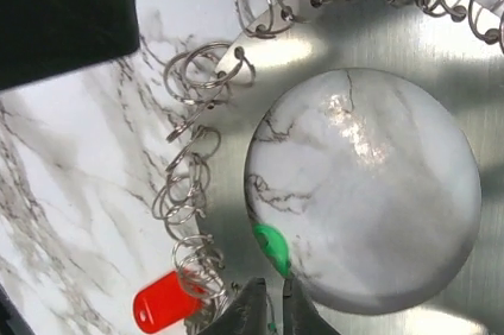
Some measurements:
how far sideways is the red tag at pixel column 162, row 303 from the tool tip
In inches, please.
left by 2
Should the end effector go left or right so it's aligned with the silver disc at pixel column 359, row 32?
right
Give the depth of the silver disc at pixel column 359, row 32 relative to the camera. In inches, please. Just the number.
6
